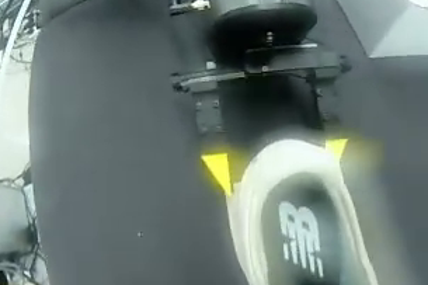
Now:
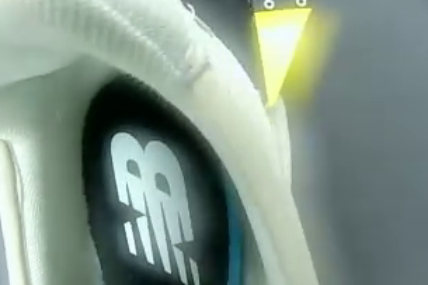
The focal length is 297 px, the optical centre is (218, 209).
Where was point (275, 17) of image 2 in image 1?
[333, 144]
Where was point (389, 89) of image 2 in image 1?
[375, 166]
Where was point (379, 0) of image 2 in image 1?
[370, 114]
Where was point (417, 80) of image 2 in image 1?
[389, 159]
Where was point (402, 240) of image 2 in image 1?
[386, 243]
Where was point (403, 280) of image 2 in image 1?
[390, 264]
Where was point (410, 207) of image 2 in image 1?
[388, 225]
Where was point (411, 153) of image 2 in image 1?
[387, 198]
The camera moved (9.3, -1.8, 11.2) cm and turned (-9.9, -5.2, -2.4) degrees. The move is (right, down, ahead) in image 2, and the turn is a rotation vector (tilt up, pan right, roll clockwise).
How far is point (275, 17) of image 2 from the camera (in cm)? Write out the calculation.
Same point in image 1: (333, 144)
Lens distortion: too large to triangulate
Depth ≈ 8.3 cm
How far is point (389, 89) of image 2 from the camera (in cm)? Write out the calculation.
Same point in image 1: (375, 166)
Lens distortion: too large to triangulate
Depth ≈ 11.9 cm
